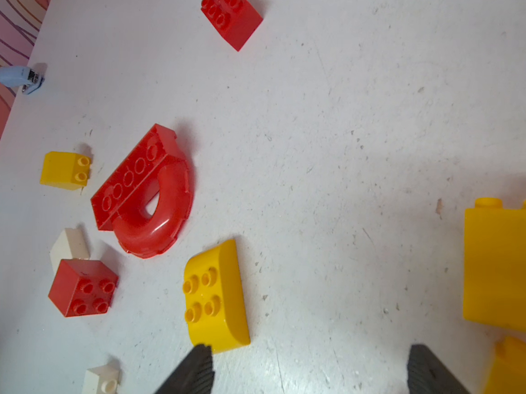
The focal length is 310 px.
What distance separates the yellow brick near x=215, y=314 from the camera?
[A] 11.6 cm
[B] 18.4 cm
[B]
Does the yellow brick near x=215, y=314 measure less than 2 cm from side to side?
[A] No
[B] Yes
[A]
